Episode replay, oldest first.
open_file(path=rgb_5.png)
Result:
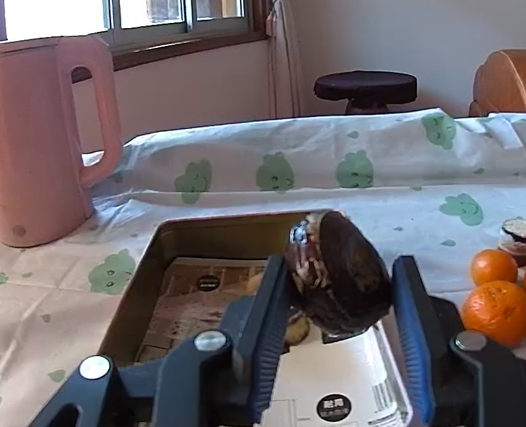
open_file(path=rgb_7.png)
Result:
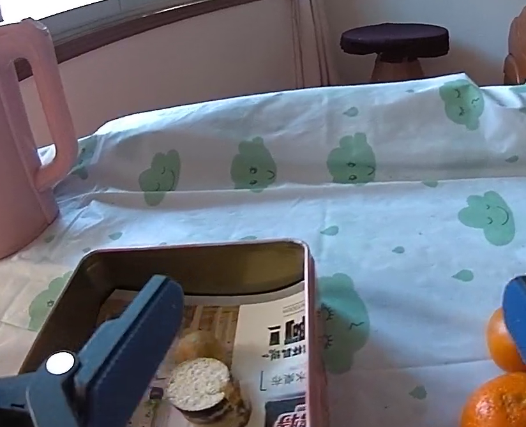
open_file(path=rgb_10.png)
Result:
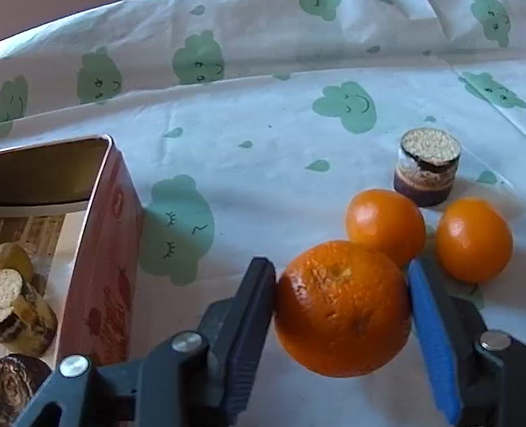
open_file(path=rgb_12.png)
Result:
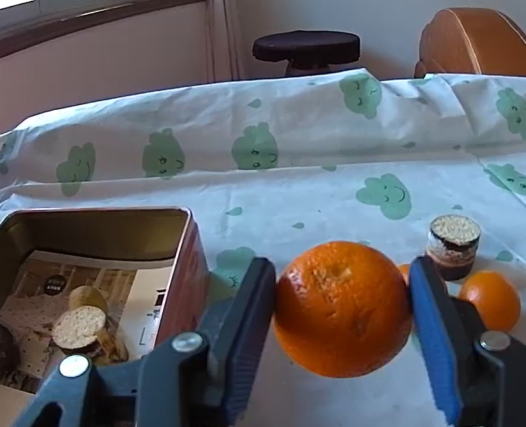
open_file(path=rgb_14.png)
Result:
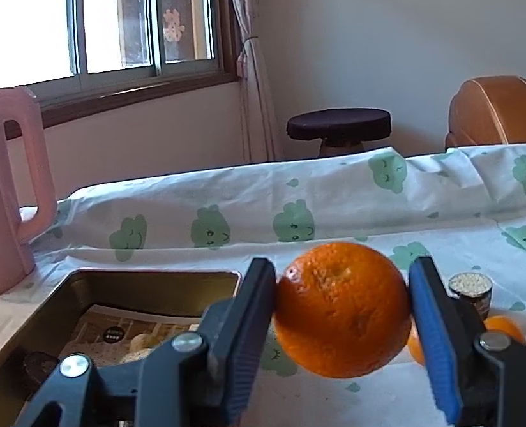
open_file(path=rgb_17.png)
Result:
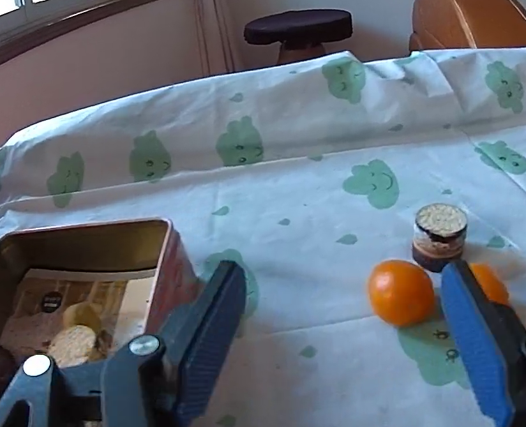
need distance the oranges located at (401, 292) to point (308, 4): 2415 mm.
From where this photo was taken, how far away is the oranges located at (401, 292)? 183 mm.
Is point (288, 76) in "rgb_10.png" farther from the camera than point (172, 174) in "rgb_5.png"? No.
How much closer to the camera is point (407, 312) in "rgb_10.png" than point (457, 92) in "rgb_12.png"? 259 mm.
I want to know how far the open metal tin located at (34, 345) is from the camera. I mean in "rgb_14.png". 231 mm.
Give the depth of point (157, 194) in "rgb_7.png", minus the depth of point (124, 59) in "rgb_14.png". -1245 mm.
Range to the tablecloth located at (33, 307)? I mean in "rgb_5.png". 280 mm.
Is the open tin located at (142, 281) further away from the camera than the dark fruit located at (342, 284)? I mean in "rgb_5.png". Yes.
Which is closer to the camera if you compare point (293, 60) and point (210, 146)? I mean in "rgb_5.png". Point (210, 146).
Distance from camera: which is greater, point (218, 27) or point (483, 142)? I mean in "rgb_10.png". Point (218, 27).
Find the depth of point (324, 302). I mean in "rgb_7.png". 232 mm.
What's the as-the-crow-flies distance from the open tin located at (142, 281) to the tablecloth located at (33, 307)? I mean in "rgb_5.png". 117 mm.
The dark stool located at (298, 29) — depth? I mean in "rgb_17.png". 1806 mm.
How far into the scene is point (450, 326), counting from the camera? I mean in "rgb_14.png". 80 mm.
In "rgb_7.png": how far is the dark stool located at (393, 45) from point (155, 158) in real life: 1719 mm.
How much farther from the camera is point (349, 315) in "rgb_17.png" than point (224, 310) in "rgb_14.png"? 108 mm.
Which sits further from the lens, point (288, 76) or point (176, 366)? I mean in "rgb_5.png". Point (288, 76).
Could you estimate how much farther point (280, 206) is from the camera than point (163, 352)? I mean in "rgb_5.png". 170 mm.
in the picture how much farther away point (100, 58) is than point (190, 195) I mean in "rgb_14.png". 1033 mm.
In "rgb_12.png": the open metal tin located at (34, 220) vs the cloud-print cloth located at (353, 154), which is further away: The cloud-print cloth.
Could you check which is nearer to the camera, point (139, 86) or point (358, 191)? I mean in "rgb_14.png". Point (358, 191).
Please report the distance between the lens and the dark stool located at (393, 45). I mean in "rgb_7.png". 1729 mm.
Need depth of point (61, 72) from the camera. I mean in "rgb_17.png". 1248 mm.
